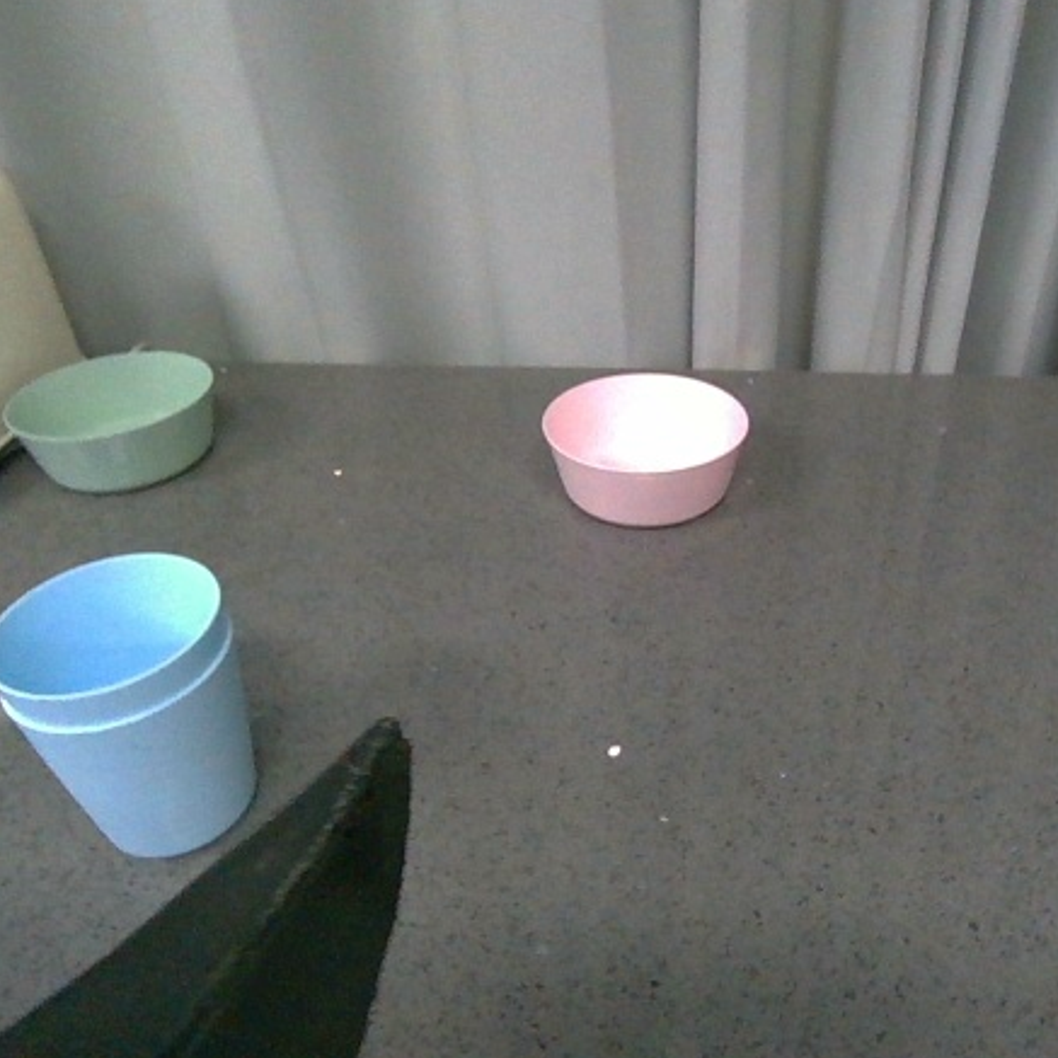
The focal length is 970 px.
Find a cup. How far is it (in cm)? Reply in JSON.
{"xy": [110, 659], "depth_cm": 37.1}
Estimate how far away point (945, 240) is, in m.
0.663
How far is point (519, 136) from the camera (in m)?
0.638
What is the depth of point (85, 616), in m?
0.363
